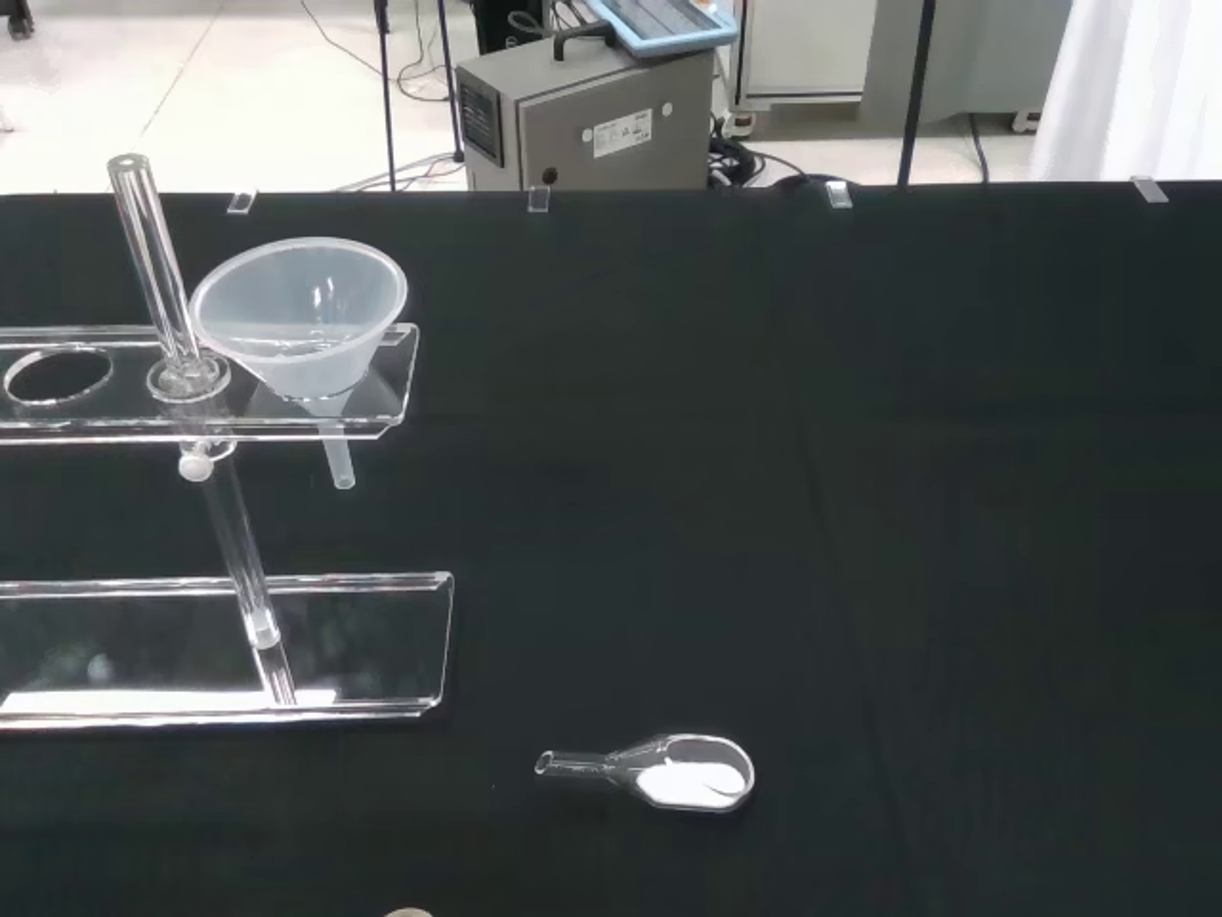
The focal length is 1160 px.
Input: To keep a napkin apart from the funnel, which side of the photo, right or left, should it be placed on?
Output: right
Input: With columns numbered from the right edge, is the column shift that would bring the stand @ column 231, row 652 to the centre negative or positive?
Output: negative
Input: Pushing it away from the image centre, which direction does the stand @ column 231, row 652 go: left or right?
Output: left
